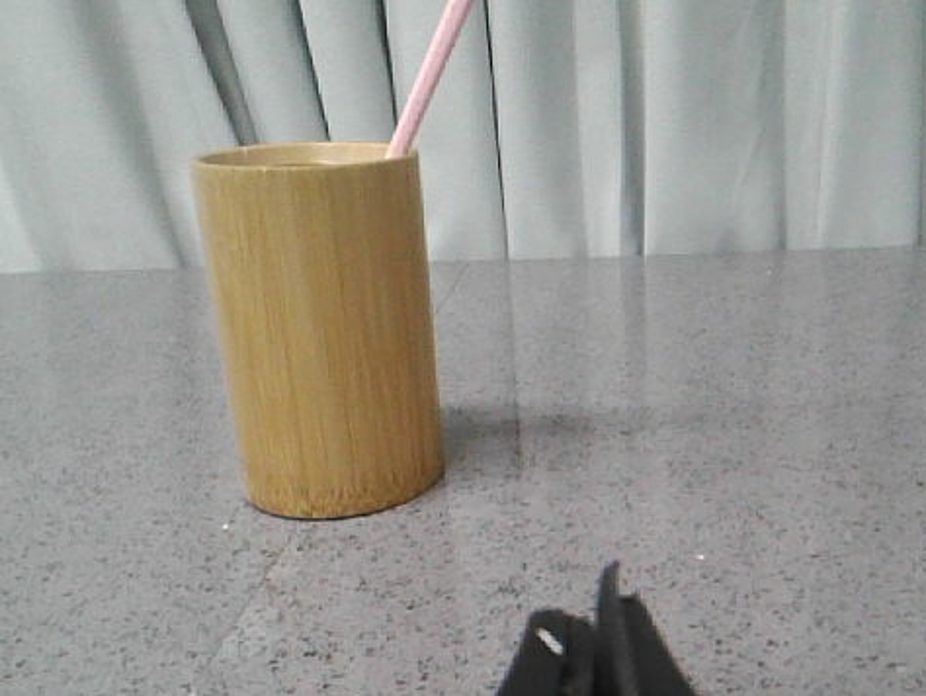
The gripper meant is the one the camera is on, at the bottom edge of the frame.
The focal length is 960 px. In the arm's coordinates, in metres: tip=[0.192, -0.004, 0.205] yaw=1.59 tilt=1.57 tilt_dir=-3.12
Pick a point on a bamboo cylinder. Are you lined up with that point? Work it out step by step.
Bamboo cylinder: pixel (323, 331)
Where the gripper would land, going straight down: below the image
Error right in the image ≈ -0.095 m
Error up in the image ≈ 0.230 m
Image right, in the arm's axes = (cos(yaw), sin(yaw)) = (cos(1.59), sin(1.59)) = (-0.019, 1.000)
Image up, in the arm's axes = (-sin(yaw), cos(yaw)) = (-1.000, -0.019)
Move = error right × image right + error up × image up = -0.095 × (-0.019, 1.000) + 0.230 × (-1.000, -0.019) = (-0.228, -0.099) m
Goal = tip + move = (0.192, -0.004) + (-0.228, -0.099) = (-0.036, -0.103) m
Length of the move = √((-0.228)² + (-0.099)²) = 0.249 m
Lined up (within 0.02 m)? 0.249 ≥ 0.02, so no
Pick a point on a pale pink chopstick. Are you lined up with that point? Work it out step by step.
Pale pink chopstick: pixel (434, 57)
Where the gripper would land, going straight down: below the image
Error right in the image ≈ -0.048 m
Error up in the image ≈ 0.266 m
Image right, in the arm's axes = (cos(yaw), sin(yaw)) = (cos(1.59), sin(1.59)) = (-0.019, 1.000)
Image up, in the arm's axes = (-sin(yaw), cos(yaw)) = (-1.000, -0.019)
Move = error right × image right + error up × image up = -0.048 × (-0.019, 1.000) + 0.266 × (-1.000, -0.019) = (-0.265, -0.053) m
Goal = tip + move = (0.192, -0.004) + (-0.265, -0.053) = (-0.073, -0.057) m
Length of the move = √((-0.265)² + (-0.053)²) = 0.270 m
Lined up (within 0.02 m)? 0.270 ≥ 0.02, so no
